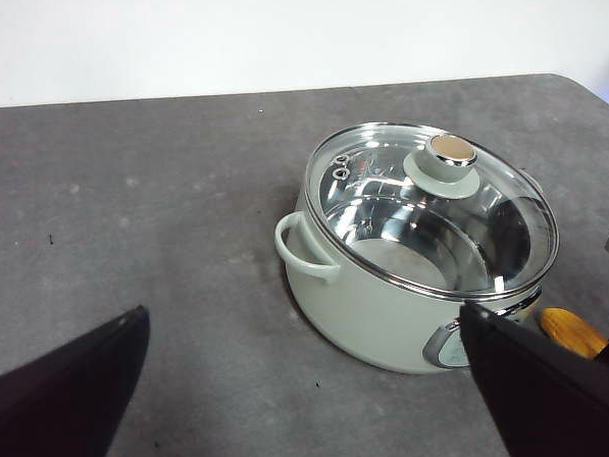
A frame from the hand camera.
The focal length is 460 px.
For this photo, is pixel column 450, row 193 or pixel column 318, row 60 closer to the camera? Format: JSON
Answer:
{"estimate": "pixel column 450, row 193"}
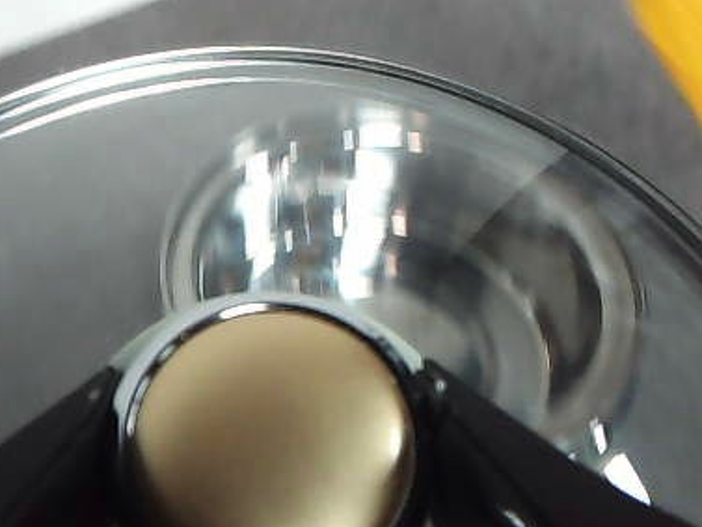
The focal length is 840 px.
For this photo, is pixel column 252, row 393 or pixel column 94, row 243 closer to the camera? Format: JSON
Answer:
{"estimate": "pixel column 252, row 393"}
